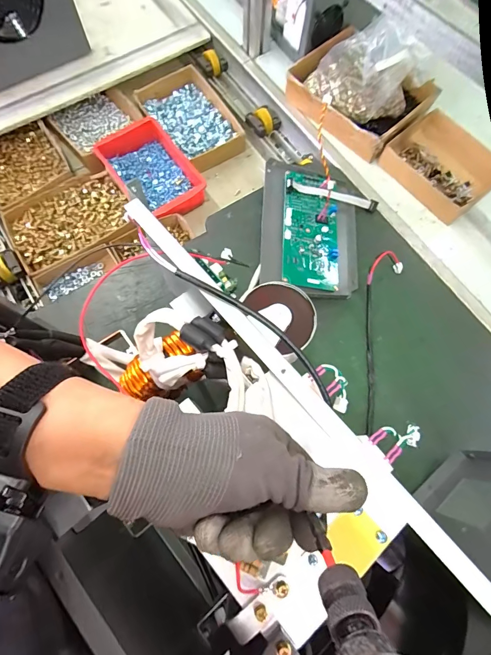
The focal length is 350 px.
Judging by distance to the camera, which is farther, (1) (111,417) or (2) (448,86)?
(2) (448,86)

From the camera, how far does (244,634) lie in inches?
9.81

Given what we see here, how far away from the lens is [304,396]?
273mm

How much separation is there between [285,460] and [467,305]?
0.497 m

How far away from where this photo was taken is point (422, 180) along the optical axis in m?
0.622

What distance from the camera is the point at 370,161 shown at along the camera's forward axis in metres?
0.628

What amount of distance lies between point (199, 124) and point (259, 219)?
30.7 centimetres

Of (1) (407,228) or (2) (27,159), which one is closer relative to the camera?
(1) (407,228)

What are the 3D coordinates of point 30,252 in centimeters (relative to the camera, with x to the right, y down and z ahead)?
(-37.1, -12.9, 60.9)

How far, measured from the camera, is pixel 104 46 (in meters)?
0.715

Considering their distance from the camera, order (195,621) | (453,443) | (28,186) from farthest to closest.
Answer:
(28,186), (453,443), (195,621)

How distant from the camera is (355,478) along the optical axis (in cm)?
19.1

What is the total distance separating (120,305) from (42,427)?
381 mm

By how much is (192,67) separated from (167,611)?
91.1 cm

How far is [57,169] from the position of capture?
0.673 m

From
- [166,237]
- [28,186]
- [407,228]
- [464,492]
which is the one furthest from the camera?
[28,186]

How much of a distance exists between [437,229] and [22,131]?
80.1 cm

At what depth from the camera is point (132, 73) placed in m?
0.723

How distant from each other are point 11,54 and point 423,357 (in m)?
0.875

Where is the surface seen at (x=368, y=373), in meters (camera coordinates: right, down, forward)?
(0.178, 0.067, 0.510)

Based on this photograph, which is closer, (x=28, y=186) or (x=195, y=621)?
(x=195, y=621)

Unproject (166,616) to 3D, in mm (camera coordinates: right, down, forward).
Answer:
(-79, 289, 352)

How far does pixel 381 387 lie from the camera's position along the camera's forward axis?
506 mm
